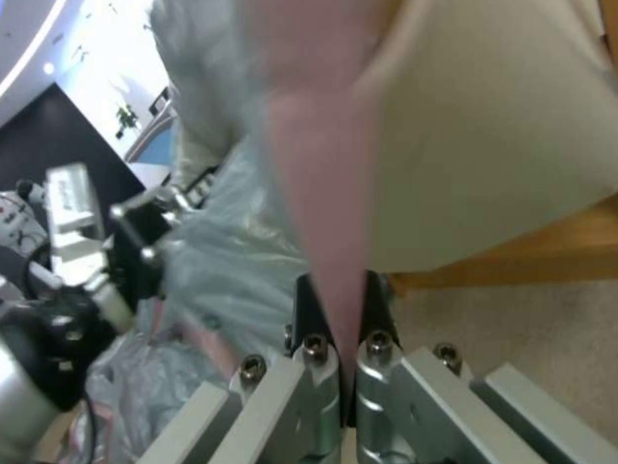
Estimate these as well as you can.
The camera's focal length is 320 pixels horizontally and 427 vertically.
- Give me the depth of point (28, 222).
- approximately 207.0cm
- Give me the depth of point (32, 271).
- approximately 208.5cm
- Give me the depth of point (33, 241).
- approximately 207.9cm
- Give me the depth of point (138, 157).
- approximately 479.3cm
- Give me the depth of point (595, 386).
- approximately 39.5cm
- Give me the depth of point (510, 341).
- approximately 48.9cm
